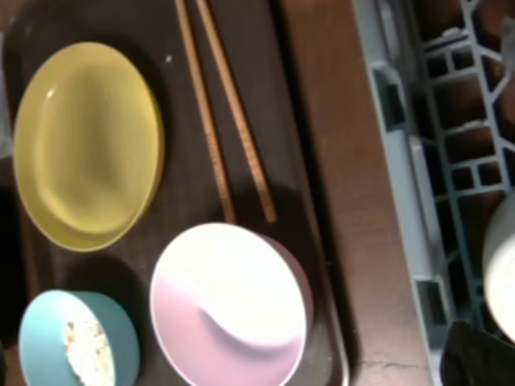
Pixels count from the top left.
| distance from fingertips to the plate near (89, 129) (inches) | 14.5 |
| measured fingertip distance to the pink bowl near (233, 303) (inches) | 10.3 |
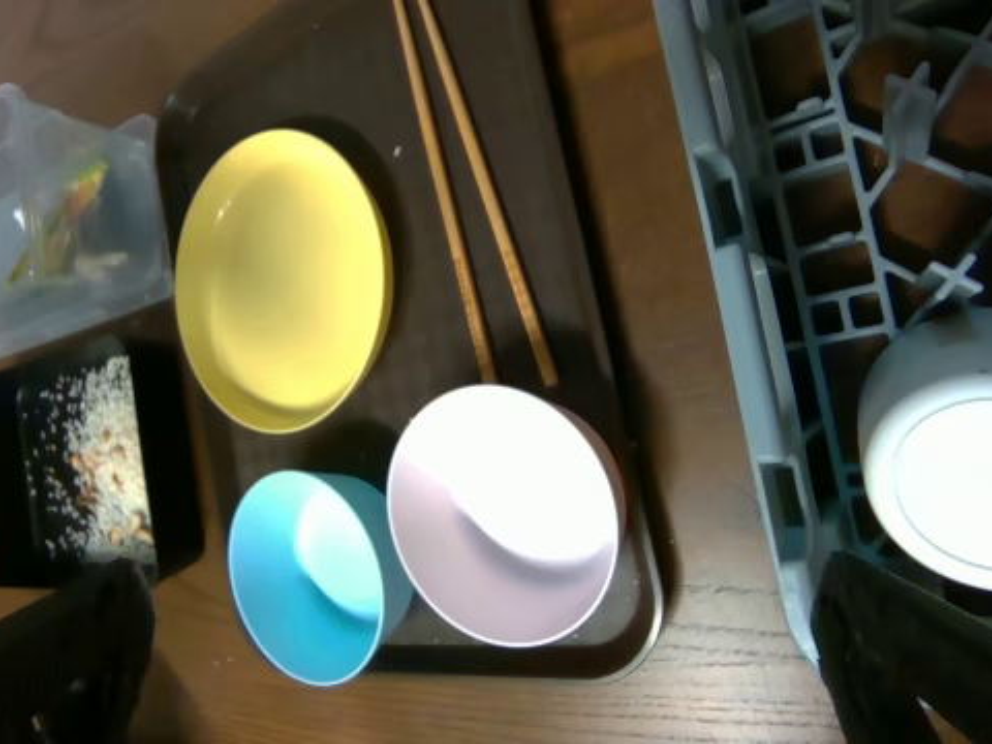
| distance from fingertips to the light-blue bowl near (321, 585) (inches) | 14.1 |
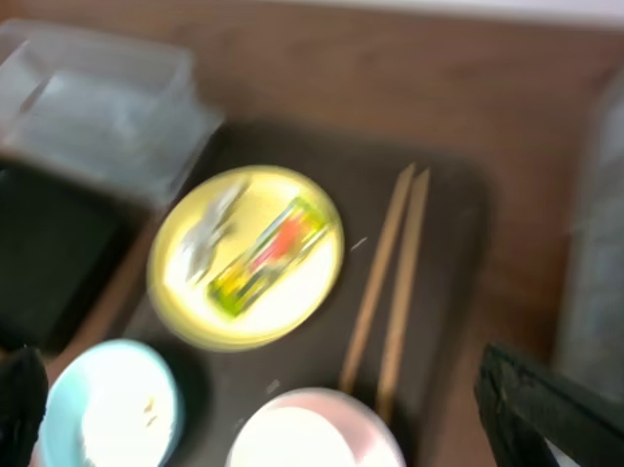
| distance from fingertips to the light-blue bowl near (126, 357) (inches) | 12.5 |
